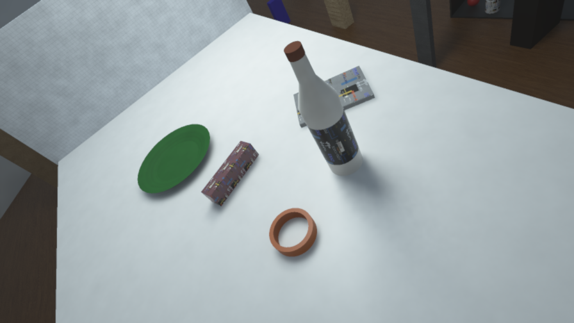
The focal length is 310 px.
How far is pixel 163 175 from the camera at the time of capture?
95.0 centimetres

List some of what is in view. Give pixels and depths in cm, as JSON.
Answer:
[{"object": "box", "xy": [230, 173], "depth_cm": 76.5}, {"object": "bottle", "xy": [324, 115], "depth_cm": 53.7}, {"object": "plate", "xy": [173, 158], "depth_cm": 98.1}]

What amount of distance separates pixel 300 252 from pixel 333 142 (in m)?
0.218

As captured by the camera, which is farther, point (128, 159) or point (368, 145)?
point (128, 159)

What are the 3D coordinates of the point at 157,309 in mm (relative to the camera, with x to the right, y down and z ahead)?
(-277, 315, 660)

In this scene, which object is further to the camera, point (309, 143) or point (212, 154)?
point (212, 154)

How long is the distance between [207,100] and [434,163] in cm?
81.5

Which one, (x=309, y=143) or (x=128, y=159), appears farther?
(x=128, y=159)

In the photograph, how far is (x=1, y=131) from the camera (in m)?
2.138

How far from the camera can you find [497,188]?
0.519 m

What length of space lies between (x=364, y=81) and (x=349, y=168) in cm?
28.3

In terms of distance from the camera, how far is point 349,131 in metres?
0.597

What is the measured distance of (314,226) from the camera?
1.993 feet

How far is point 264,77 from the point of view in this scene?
3.479 ft

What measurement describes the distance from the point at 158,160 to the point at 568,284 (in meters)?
1.006

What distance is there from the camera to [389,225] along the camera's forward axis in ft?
1.832

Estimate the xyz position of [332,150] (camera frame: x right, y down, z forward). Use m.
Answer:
(0.088, -0.022, 0.605)

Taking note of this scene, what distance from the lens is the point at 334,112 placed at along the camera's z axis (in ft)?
1.785
